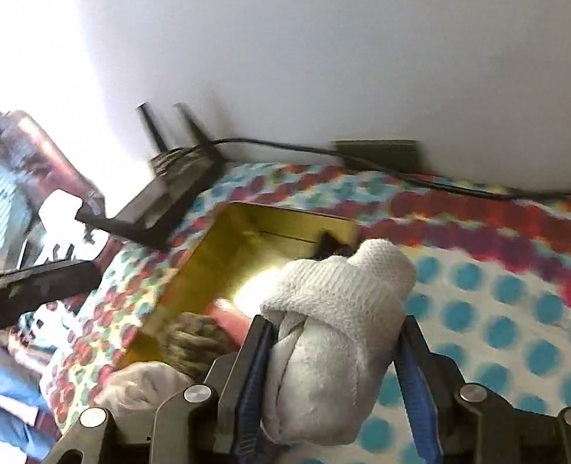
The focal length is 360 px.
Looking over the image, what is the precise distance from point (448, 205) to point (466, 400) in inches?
9.79

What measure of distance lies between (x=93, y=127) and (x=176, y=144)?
35.4cm

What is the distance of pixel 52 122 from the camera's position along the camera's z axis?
3.140 feet

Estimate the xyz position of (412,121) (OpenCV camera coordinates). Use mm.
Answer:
(113, -101, 300)

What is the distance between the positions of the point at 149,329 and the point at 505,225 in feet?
1.042

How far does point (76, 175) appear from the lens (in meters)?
1.177

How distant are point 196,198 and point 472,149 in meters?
0.347

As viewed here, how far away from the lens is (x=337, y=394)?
9.0 centimetres

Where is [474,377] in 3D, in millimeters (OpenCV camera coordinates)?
(119, 95, 193)

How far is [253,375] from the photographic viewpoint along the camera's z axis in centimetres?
9.0

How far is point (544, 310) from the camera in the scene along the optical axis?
193mm

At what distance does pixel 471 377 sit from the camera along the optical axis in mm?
195

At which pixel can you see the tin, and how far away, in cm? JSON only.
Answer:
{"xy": [274, 222], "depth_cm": 33.7}

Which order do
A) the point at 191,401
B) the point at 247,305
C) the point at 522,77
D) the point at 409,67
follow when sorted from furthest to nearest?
the point at 247,305 > the point at 409,67 > the point at 522,77 > the point at 191,401

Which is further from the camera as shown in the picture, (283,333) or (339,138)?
(339,138)

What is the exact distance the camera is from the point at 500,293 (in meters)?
0.218

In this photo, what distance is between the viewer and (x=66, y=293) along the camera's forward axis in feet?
0.561
